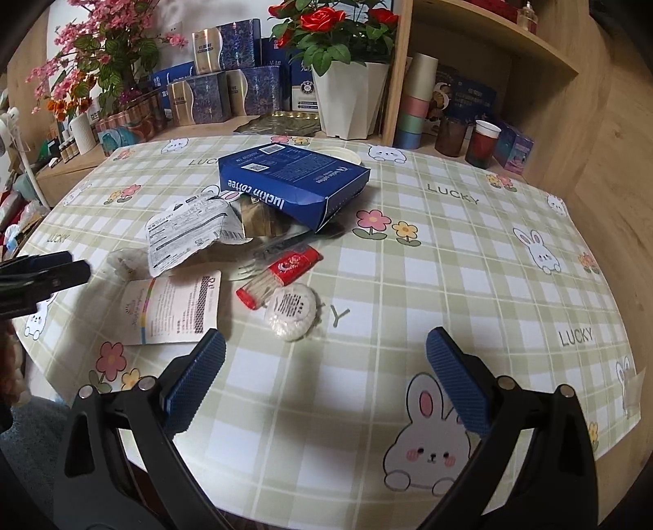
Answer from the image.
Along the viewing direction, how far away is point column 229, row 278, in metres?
Approximately 0.222 m.
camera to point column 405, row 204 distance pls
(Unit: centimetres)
Approximately 31.7 cm.
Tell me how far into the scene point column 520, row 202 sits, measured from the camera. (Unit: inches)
Approximately 14.6 in.
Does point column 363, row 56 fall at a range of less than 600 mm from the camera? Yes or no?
Yes.
